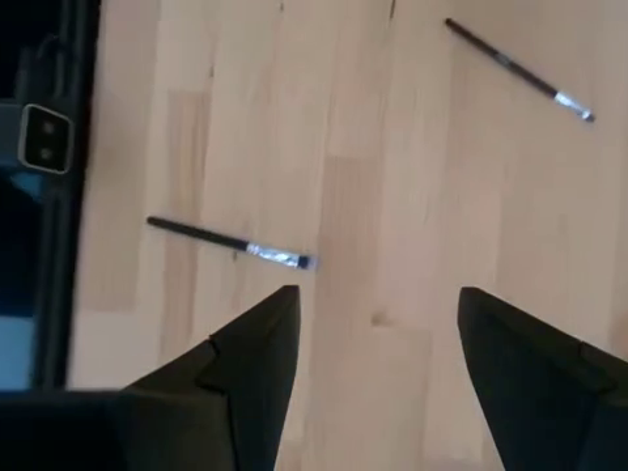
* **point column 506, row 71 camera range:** 32.4 cm
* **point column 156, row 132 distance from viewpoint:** 34.6 cm
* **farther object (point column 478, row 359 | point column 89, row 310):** point column 89, row 310
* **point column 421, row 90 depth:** 32.9 cm
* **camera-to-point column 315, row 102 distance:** 33.5 cm
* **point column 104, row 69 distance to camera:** 35.0 cm
